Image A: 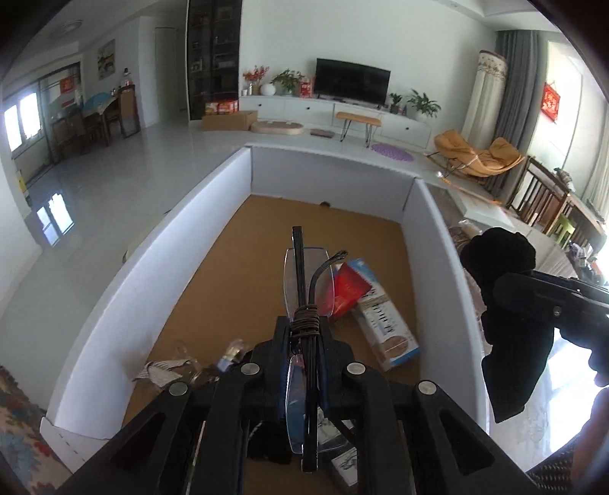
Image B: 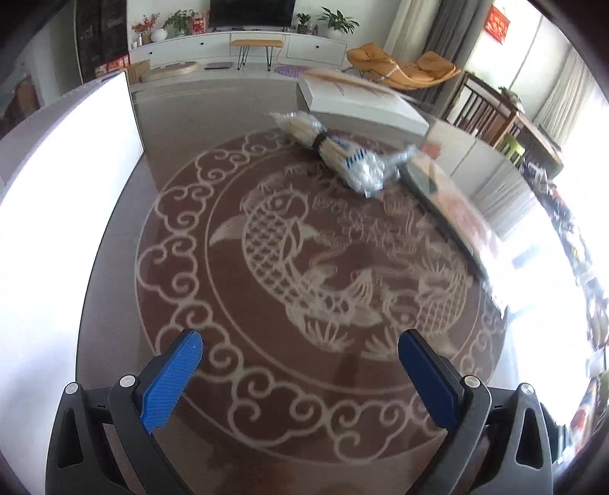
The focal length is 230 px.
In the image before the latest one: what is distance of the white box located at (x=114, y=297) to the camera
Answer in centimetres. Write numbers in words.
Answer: Sixteen centimetres
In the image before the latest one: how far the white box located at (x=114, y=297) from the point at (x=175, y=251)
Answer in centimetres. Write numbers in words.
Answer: Ten centimetres
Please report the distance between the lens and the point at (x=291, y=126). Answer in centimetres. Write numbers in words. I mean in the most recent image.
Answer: Twenty-two centimetres
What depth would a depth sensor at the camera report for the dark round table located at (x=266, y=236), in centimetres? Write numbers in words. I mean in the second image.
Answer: Seventeen centimetres
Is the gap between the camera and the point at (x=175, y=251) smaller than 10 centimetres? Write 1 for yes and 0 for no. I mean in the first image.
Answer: 0
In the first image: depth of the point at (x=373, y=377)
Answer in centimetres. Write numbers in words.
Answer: Eight centimetres
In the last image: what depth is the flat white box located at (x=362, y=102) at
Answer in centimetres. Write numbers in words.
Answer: Twenty-eight centimetres
